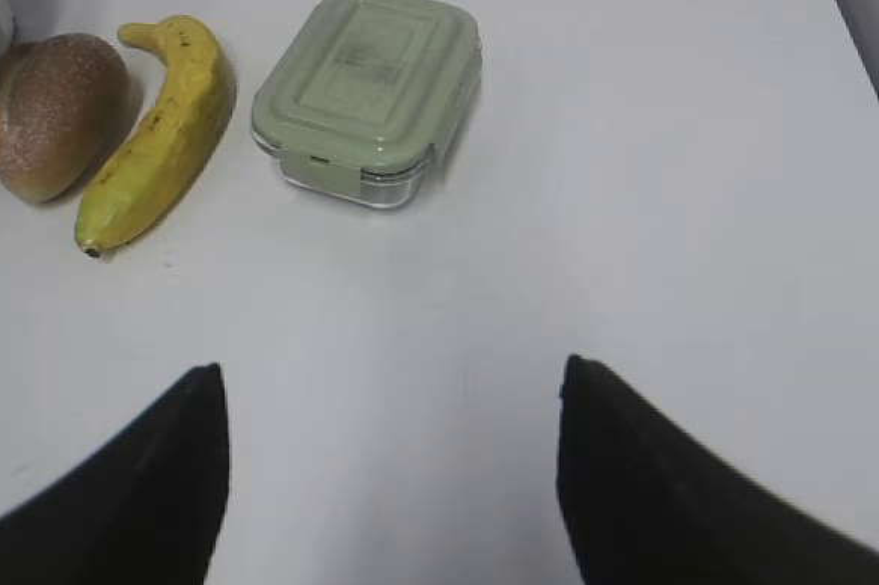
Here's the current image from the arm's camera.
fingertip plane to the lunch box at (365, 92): 0.31 m
